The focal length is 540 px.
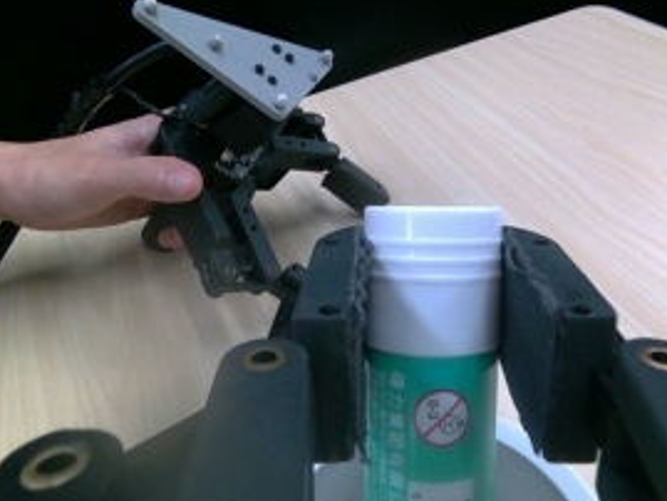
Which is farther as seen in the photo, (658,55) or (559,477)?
(658,55)

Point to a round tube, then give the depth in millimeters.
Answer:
(432, 353), 93 millimeters

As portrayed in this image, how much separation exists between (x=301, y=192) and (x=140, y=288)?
12.4 cm

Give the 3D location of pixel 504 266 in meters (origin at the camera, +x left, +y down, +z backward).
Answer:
(-0.031, 0.003, -0.096)

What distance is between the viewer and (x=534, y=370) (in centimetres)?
8.0

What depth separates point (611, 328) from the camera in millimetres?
71

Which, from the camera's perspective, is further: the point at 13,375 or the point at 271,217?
the point at 271,217

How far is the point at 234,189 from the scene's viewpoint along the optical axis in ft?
0.91

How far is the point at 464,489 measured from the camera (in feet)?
0.32

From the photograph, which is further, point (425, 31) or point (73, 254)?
point (425, 31)

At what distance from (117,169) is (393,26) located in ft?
2.28

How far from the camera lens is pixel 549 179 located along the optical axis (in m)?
0.35

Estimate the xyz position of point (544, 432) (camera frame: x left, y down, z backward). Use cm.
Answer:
(-3.1, 2.7, -7.7)

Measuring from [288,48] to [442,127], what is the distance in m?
0.19

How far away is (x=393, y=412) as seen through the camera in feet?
0.31

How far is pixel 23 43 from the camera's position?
2.266ft

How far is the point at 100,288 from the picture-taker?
1.133 ft
